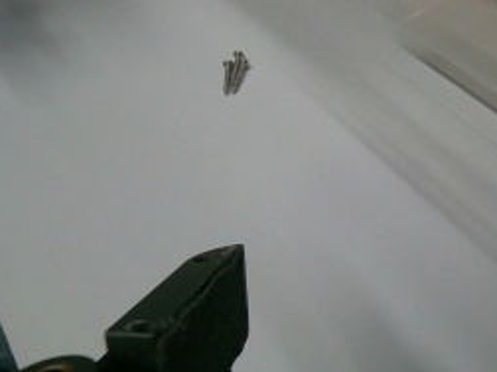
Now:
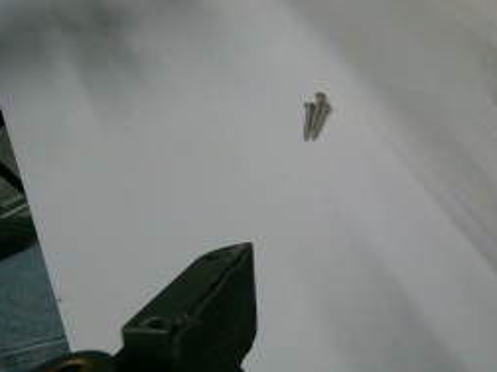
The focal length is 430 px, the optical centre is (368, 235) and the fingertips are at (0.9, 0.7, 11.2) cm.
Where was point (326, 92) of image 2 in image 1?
[244, 51]
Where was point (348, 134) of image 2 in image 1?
[268, 87]
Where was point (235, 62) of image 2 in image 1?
[153, 34]
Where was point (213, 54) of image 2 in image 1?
[131, 29]
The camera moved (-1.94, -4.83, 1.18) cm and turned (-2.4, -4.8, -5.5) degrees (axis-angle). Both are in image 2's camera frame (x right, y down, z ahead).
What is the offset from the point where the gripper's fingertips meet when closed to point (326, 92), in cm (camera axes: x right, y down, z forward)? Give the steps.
In image 1: (244, 51)
Lens distortion: small
Without the rotation = (244, 51) rotated by (2.4, 4.8, 5.5) degrees = (299, 24)
Disparity in y = 24 - 92 = -68 px
Pixels from centre = 24 - 235 = -211 px
Depth = (focal length * move down - pixels from centre * move ahead) / disparity = (430 * (-4.83) - (-211) * 1.18) / (-68) = (-2076.9 - (-248.98)) / (-68) = -1827.92 / (-68) = 26.9 cm
Right of the camera = (x - centre x) * depth / focal length = (326 - 368) * 26.9 / 430 = -2.6 cm
Down from the camera = (y - centre y) * depth / focal length = (92 - 235) * 26.9 / 430 = -8.9 cm
Offset = (right, down, depth) - fingertips = (-2.6, -8.9, 26.9) - (0.9, 0.7, 11.2) = (-3.5, -9.6, 15.7) cm
Between the fingers? no
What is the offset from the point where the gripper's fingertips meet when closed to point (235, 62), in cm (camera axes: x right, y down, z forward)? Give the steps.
In image 1: (153, 34)
Lens distortion: small
Without the rotation = (153, 34) rotated by (2.4, 4.8, 5.5) degrees = (213, 1)
Disparity in y = 1 - 62 = -61 px
Pixels from centre = 1 - 235 = -234 px
Depth = (focal length * move down - pixels from centre * move ahead) / disparity = (430 * (-4.83) - (-234) * 1.18) / (-61) = (-2076.9 - (-276.12)) / (-61) = -1800.78 / (-61) = 29.5 cm
Right of the camera = (x - centre x) * depth / focal length = (235 - 368) * 29.5 / 430 = -9.1 cm
Down from the camera = (y - centre y) * depth / focal length = (62 - 235) * 29.5 / 430 = -11.9 cm
Offset = (right, down, depth) - fingertips = (-9.1, -11.9, 29.5) - (0.9, 0.7, 11.2) = (-10.0, -12.6, 18.3) cm
Between the fingers? no
